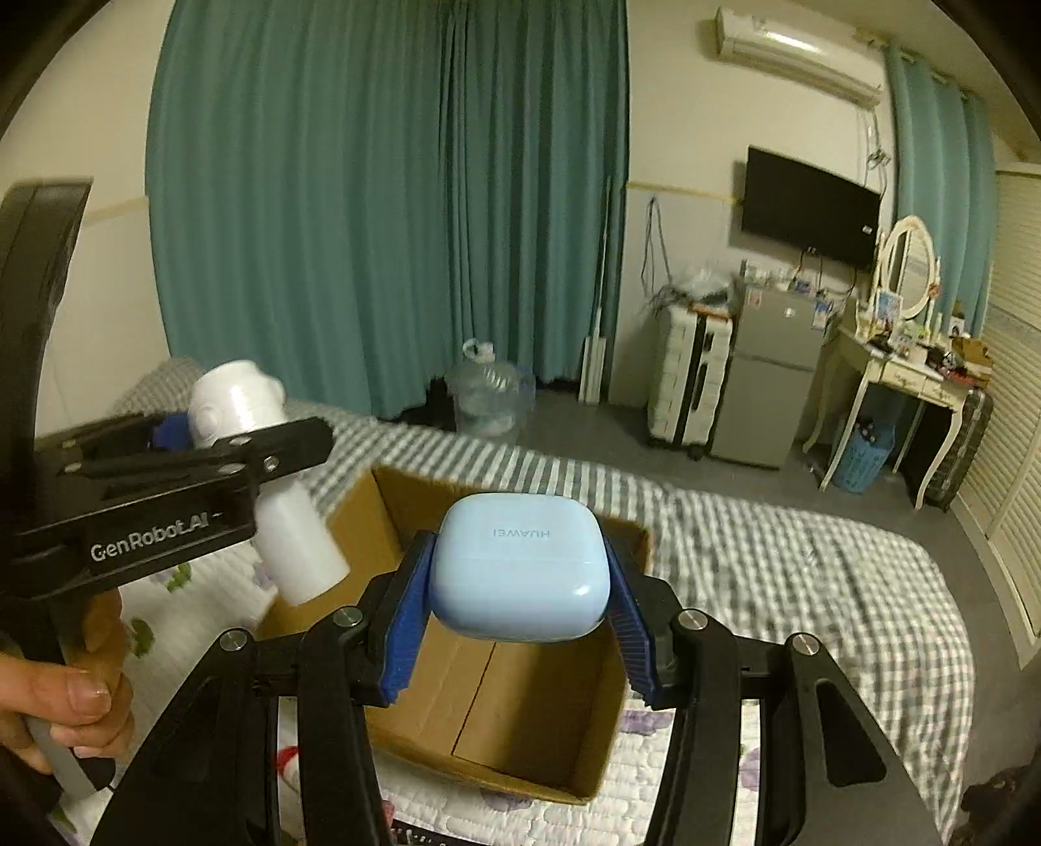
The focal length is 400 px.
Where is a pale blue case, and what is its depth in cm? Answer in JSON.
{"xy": [518, 568], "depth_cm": 9.3}
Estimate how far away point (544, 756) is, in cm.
21.3
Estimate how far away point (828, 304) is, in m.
1.214
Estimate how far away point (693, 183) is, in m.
1.450
